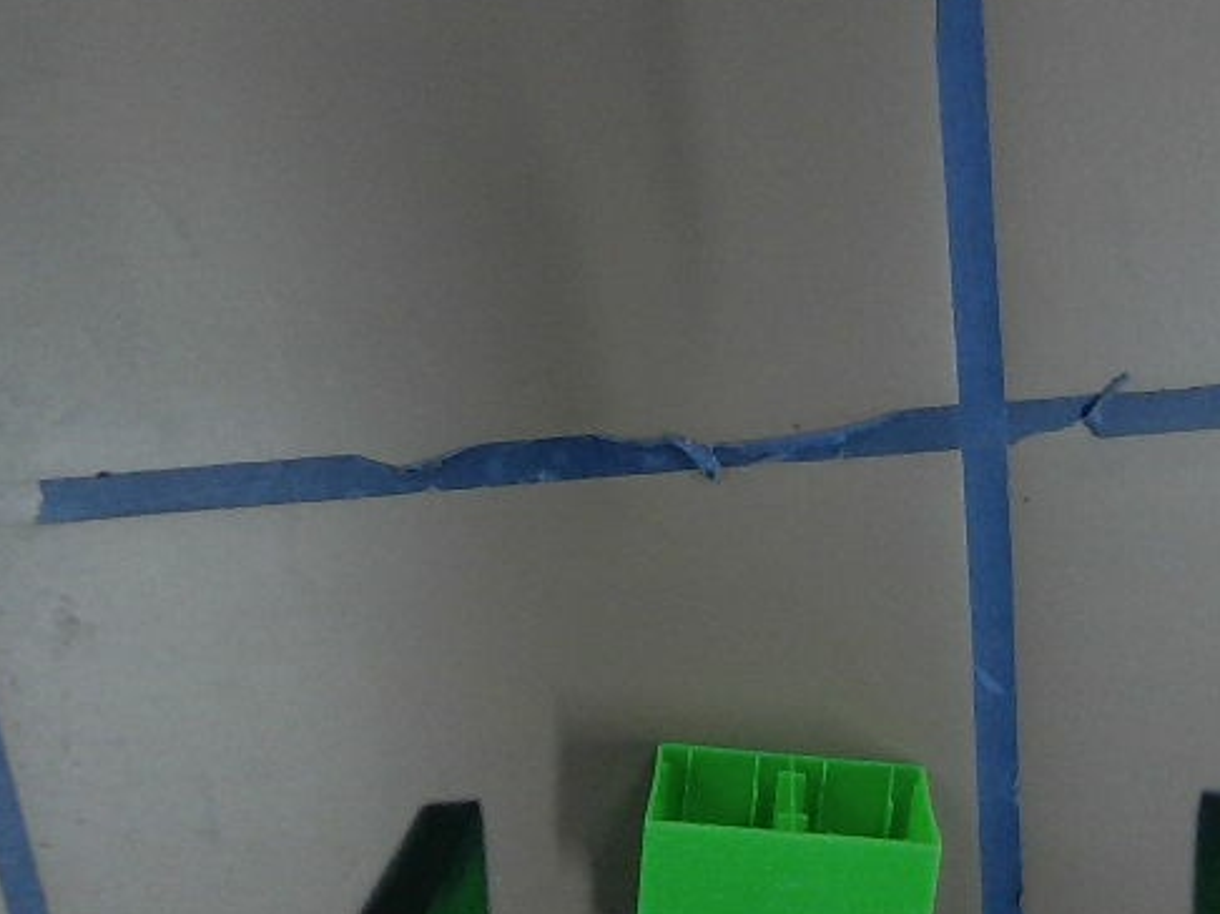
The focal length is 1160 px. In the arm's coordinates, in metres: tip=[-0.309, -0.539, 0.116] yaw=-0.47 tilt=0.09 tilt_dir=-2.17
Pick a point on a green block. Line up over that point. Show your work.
Green block: pixel (789, 867)
Spot straight below the gripper: (808, 582)
Error right in the image ≈ -0.006 m
Error up in the image ≈ -0.052 m
Image right, in the arm's axes = (cos(yaw), sin(yaw)) = (cos(-0.47), sin(-0.47)) = (0.892, -0.453)
Image up, in the arm's axes = (-sin(yaw), cos(yaw)) = (0.453, 0.892)
Move = error right * image right + error up * image up = -0.006 * (0.892, -0.453) + (-0.052) * (0.453, 0.892) = (-0.029, -0.044) m
Goal = tip + move = (-0.309, -0.539) + (-0.029, -0.044) = (-0.338, -0.583) m
Distance to move = sqrt((-0.029)^2 + (-0.044)^2) = 0.053 m
Already lined up (within 0.02 m)? 0.053 >= 0.02, so no
